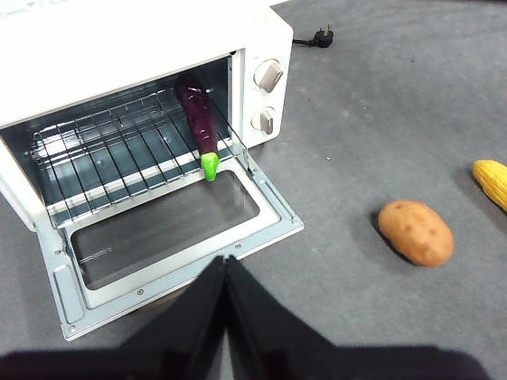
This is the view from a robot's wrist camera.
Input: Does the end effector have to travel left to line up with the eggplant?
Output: Yes.
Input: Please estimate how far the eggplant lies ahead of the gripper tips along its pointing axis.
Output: 0.406 meters in the pointing direction.
